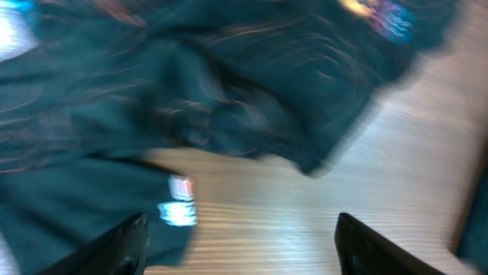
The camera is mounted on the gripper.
Which way should the end effector shift to line up with the fabric at [65, 202], left or right? Tell me briefly.
Left!

How far in front of the end effector tip, along its axis, is the fabric at [65, 202]? Tell me briefly.
Close to 9.5 cm.

